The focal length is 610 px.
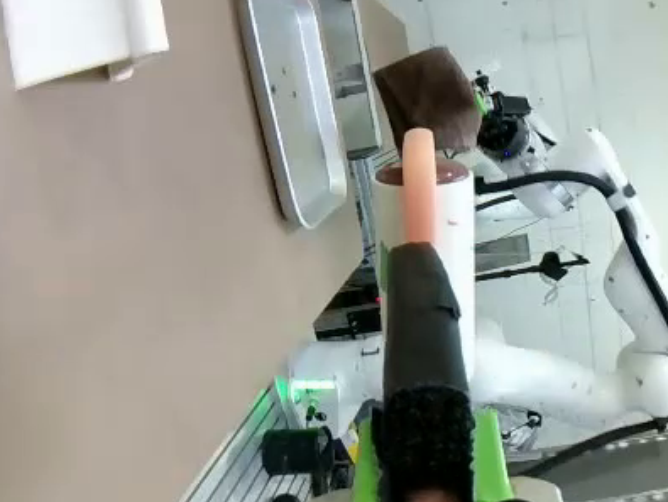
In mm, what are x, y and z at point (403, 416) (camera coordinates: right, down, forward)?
(14, 34, 120)

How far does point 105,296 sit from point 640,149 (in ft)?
13.483

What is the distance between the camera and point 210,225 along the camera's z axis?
2.082ft

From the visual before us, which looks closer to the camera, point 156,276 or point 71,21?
point 71,21

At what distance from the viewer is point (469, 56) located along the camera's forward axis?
13.283 feet

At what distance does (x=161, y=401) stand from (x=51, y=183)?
20.4cm

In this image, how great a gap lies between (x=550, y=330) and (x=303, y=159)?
3.631 meters

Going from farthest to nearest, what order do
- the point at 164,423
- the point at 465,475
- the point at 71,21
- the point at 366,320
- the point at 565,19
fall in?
1. the point at 565,19
2. the point at 366,320
3. the point at 164,423
4. the point at 71,21
5. the point at 465,475

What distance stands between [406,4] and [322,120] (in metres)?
3.435

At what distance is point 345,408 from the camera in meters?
1.107

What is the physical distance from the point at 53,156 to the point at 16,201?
55mm

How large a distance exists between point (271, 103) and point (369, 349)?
508 mm

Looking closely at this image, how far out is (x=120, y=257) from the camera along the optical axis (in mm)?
474

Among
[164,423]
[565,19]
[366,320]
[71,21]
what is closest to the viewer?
[71,21]

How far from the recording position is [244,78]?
0.765m

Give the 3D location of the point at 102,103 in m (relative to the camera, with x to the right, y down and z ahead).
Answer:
(-0.193, -0.122, 0.474)

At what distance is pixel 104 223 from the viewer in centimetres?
45.9

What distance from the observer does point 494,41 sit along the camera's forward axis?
13.040 ft

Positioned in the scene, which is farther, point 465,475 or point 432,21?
point 432,21

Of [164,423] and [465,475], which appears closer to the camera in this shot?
[465,475]

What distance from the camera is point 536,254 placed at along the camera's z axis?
10.531ft

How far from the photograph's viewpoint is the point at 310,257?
93.0cm

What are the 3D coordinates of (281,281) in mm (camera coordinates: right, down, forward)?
(-70, 39, 800)
